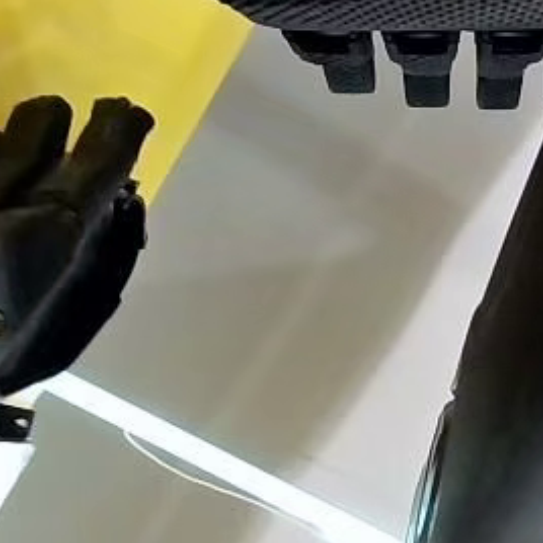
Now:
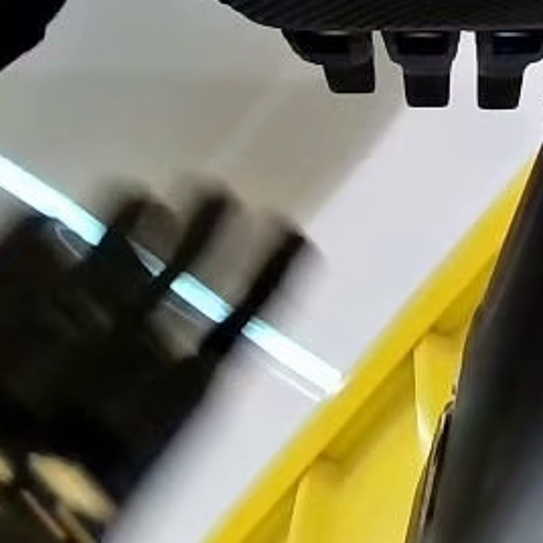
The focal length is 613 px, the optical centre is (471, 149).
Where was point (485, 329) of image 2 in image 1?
on the gripper
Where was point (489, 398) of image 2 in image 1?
on the gripper
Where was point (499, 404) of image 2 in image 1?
on the gripper
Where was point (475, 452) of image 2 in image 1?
on the gripper
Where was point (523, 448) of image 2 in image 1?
on the gripper
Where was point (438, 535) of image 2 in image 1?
on the gripper
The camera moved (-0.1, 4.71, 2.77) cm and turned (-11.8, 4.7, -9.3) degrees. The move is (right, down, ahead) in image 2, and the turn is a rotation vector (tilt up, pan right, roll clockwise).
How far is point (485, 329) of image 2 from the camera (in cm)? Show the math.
Match in image 1: it moves with the camera, so can't triangulate
Depth by eye ≈ 8.4 cm
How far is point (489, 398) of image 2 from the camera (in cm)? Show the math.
Match in image 1: it moves with the camera, so can't triangulate
Depth by eye ≈ 8.1 cm
